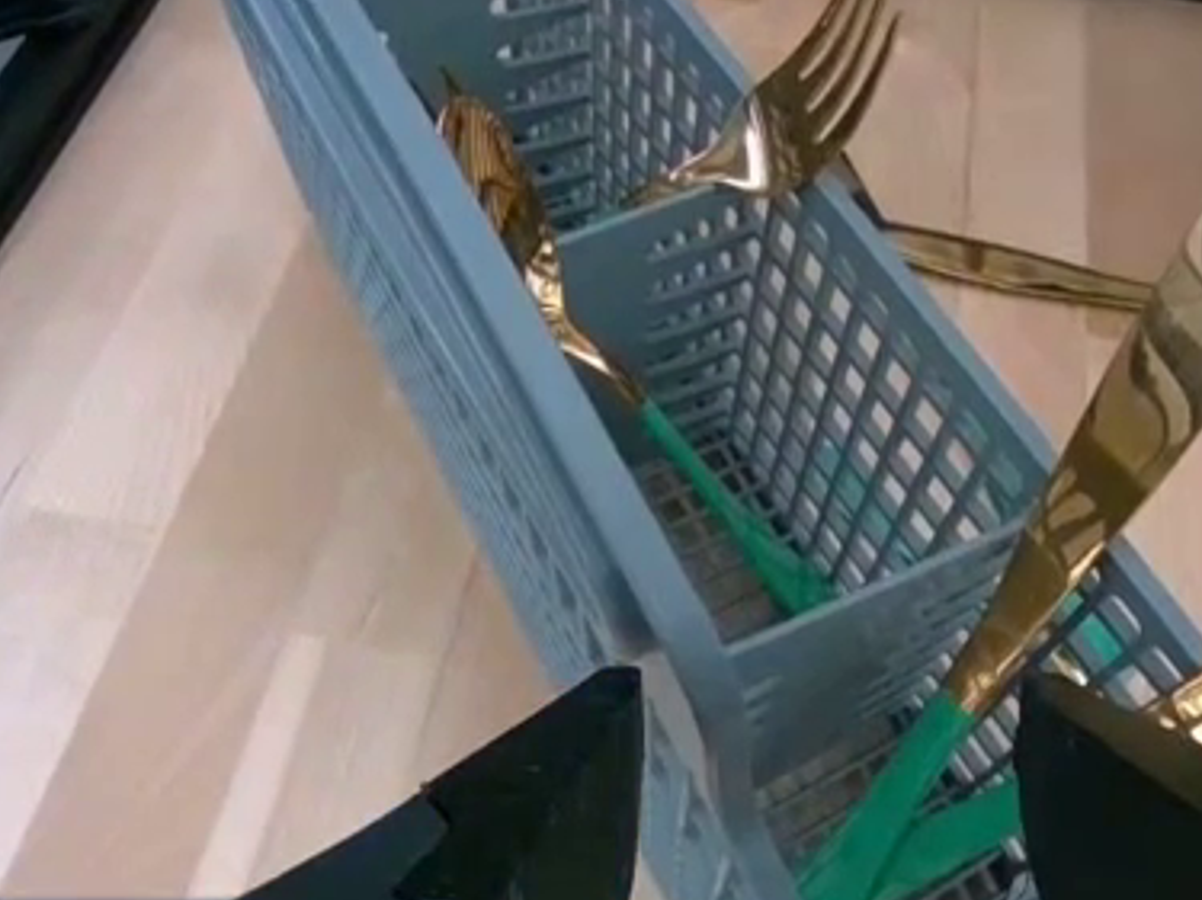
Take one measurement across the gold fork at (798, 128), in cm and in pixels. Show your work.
Physical size ≈ 2.1 cm
Endpoints: (755, 87), (829, 158)
Size in pixels = sqrt((829 - 755)^2 + (158 - 87)^2) = 103 px
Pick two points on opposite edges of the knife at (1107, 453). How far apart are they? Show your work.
Physical size ≈ 1.7 cm
Endpoints: (1075, 434), (1155, 482)
Size in pixels = sqrt((1155 - 1075)^2 + (482 - 434)^2) = 93 px
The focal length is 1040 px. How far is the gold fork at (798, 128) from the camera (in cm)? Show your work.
Depth = focal length * physical size / size in pixels = 1040 * 2.1 / 103 = 21.2 cm
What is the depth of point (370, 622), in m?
0.30
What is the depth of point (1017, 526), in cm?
19.2
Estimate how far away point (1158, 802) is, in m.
0.07
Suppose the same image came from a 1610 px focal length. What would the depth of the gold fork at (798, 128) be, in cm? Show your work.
Depth = focal length * physical size / size in pixels = 1610 * 2.1 / 103 = 32.8 cm
